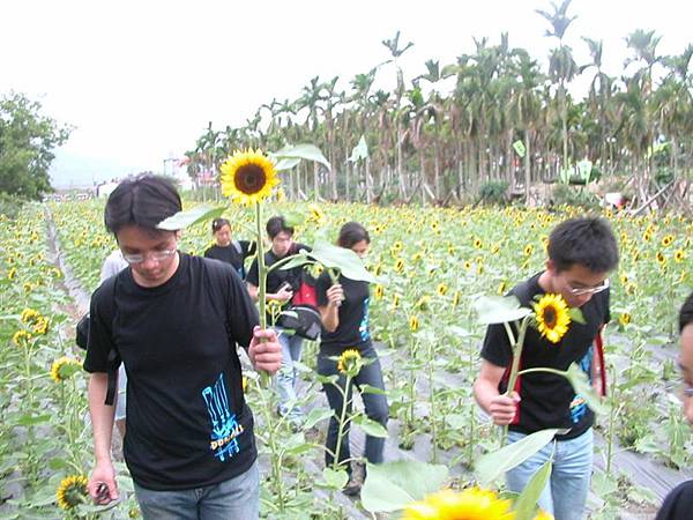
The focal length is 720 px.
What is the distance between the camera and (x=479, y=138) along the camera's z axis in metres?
30.8

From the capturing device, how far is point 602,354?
81.6 inches

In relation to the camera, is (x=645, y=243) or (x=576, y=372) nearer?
(x=576, y=372)

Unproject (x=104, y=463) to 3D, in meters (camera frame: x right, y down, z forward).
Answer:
(-0.56, 0.48, 1.68)

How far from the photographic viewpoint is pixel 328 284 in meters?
3.18

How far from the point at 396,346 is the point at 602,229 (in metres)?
4.21

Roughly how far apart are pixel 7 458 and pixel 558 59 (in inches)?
981

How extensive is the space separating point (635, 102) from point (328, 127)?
64.1 ft

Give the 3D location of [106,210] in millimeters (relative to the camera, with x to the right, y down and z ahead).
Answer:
(-512, -105, 1543)

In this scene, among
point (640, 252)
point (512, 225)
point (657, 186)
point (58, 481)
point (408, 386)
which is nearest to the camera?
point (58, 481)

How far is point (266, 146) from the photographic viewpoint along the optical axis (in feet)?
135

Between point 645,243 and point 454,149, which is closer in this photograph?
point 645,243

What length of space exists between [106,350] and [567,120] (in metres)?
29.5

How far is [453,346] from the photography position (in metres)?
4.47

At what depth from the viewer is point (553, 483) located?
79.8 inches

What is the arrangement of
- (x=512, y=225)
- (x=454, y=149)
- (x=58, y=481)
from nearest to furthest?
1. (x=58, y=481)
2. (x=512, y=225)
3. (x=454, y=149)

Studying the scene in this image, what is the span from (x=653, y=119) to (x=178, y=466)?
74.5 ft

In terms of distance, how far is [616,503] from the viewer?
8.38ft

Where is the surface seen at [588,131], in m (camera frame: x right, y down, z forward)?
(10.61, -5.65, 31.66)

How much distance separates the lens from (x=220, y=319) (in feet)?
5.43

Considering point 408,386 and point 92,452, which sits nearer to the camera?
point 92,452

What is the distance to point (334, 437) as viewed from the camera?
3.22m

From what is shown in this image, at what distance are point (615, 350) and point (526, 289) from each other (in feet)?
5.51
